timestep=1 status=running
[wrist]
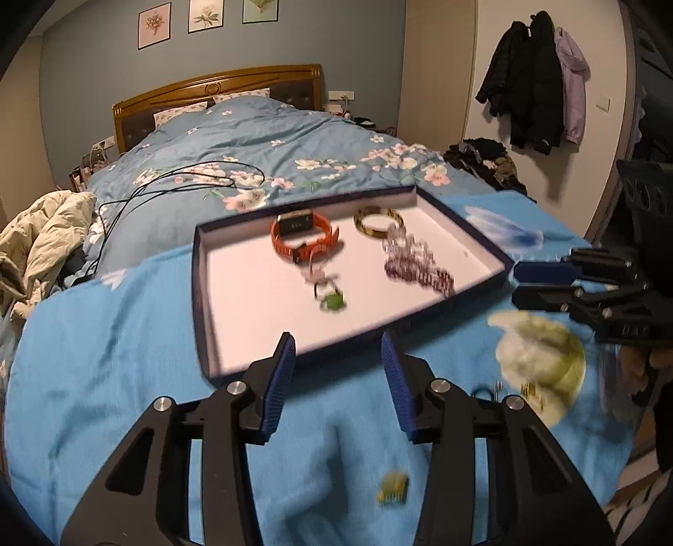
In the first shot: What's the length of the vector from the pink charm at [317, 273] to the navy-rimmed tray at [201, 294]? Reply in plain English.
10.7 centimeters
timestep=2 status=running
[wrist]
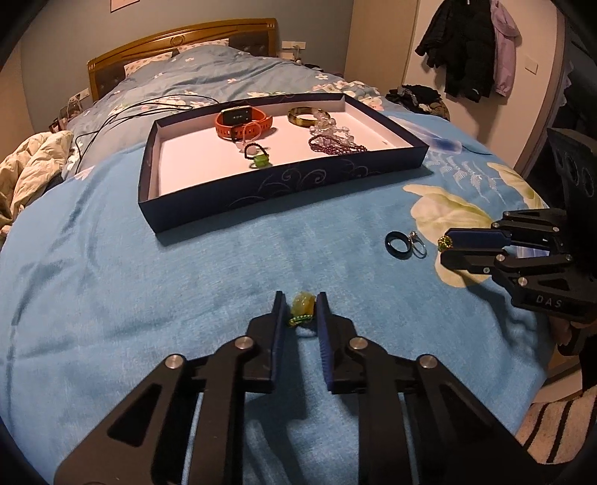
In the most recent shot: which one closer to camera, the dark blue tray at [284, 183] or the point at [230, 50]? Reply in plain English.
The dark blue tray at [284, 183], I think.
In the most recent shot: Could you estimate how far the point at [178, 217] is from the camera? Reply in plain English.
The point at [178, 217] sits about 15.4 centimeters away.
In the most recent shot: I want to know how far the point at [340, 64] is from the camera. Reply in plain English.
202.6 centimeters, roughly.
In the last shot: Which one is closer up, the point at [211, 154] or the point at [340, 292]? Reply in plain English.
The point at [340, 292] sits closer.
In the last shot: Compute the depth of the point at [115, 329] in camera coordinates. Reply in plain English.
Somewhere near 10.1 centimeters.
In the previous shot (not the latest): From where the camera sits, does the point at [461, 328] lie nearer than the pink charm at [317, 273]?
Yes.
